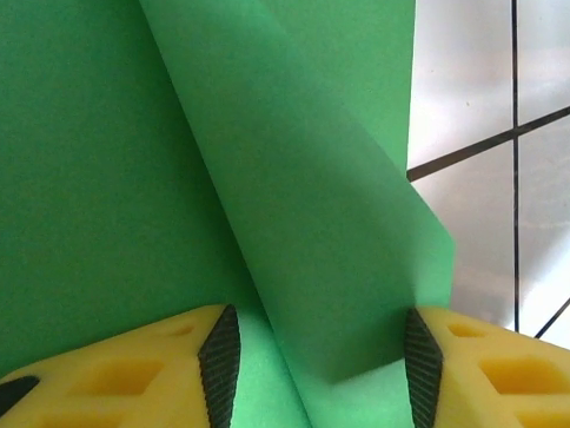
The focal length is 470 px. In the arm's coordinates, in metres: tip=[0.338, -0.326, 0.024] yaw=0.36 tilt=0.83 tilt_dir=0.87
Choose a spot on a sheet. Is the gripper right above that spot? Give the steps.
Sheet: at (117, 106)
Going straight down, the gripper lands at: (321, 326)
Offset right in the picture ≈ -0.033 m
Offset up in the picture ≈ 0.045 m
Picture right, in the arm's axes = (cos(yaw), sin(yaw)) = (cos(0.36), sin(0.36)) = (0.936, 0.352)
Picture up, in the arm's axes = (-sin(yaw), cos(yaw)) = (-0.352, 0.936)
Move = offset right * picture right + offset up * picture up = -0.033 * (0.936, 0.352) + 0.045 * (-0.352, 0.936) = (-0.047, 0.031) m
Target = tip + move = (0.338, -0.326) + (-0.047, 0.031) = (0.291, -0.295) m
Distance to move = sqrt((-0.047)^2 + 0.031^2) = 0.056 m
Lined up (within 0.02 m)? 0.056 >= 0.02, so no
